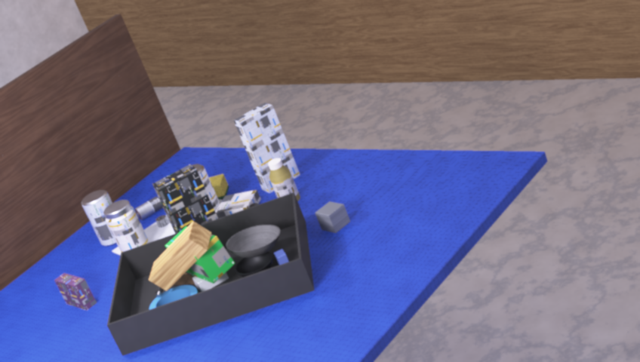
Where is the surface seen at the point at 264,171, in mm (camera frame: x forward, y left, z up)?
(2656, 129, 22)

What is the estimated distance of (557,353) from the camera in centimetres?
307.3

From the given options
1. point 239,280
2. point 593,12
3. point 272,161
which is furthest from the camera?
point 593,12

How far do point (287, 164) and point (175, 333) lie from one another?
1.964 ft

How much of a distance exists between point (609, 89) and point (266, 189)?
6.965ft

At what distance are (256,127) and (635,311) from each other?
121.5cm

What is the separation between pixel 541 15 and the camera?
4.491 metres

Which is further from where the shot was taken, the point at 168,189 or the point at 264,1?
the point at 264,1

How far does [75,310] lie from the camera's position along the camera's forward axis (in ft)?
8.163

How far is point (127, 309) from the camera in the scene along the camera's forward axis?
237.4 cm

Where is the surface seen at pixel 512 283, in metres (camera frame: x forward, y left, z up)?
(3.440, -0.579, -0.307)

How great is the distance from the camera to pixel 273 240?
7.633 ft

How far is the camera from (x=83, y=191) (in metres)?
2.924

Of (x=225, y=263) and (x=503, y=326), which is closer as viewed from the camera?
(x=225, y=263)

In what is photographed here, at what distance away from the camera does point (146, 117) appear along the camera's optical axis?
3.072 meters

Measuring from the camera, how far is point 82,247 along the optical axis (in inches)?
109.06

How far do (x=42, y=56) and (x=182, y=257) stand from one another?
13.900 feet
